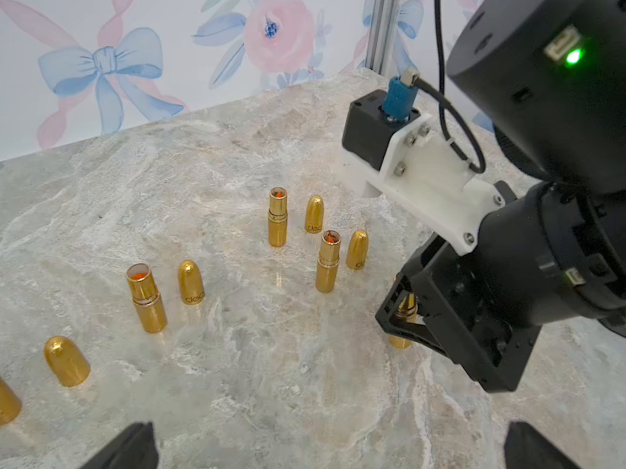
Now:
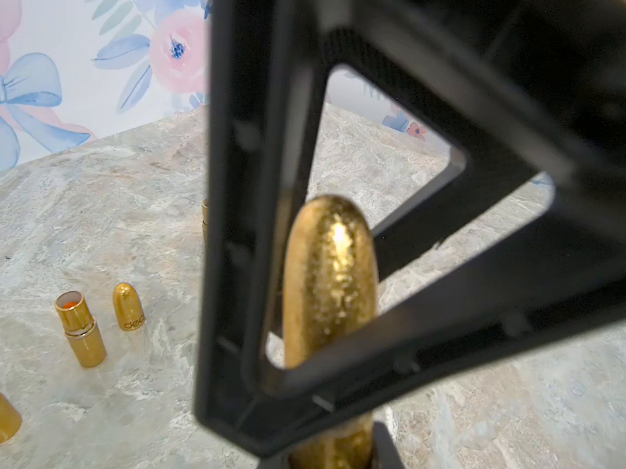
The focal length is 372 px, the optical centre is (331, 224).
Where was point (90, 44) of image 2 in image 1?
[191, 21]
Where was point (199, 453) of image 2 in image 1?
[233, 439]
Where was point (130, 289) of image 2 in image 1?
[194, 267]
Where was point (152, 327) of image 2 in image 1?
[209, 305]
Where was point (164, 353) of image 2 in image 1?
[216, 333]
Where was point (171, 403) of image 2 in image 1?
[215, 384]
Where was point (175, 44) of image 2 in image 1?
[269, 24]
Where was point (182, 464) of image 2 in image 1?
[216, 447]
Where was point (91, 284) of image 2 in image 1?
[164, 253]
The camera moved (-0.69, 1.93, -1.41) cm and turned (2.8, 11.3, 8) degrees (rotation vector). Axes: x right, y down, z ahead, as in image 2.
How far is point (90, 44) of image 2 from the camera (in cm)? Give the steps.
In image 1: (191, 21)
Lens distortion: small, but non-square pixels can throw off triangulation
Estimated depth ~ 48.7 cm
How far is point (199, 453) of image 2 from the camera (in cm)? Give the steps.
In image 1: (233, 439)
Lens distortion: small, but non-square pixels can throw off triangulation
Estimated depth ~ 24.1 cm
